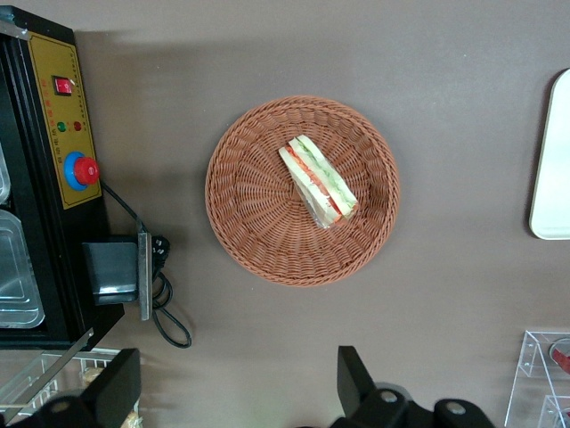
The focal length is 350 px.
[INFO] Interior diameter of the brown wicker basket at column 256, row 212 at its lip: 272 mm
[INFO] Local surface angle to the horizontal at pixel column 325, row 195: 37°
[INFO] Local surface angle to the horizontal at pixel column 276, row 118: 59°
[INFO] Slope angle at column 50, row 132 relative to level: 85°
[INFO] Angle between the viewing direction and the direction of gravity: 15°
